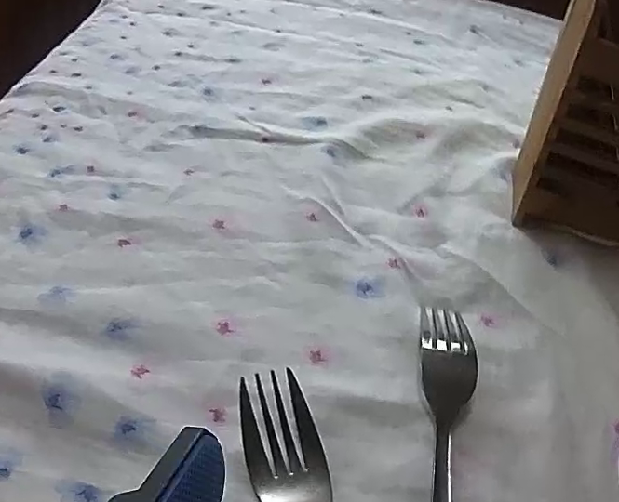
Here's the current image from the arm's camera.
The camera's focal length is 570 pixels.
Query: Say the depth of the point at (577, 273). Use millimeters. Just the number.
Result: 280
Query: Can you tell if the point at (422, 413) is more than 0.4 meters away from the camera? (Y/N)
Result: N
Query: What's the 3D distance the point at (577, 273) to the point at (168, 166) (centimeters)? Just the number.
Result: 22.9
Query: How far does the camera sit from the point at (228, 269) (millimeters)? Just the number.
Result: 257
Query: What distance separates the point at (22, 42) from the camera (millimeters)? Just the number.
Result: 1185
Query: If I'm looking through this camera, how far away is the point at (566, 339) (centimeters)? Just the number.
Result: 24.6
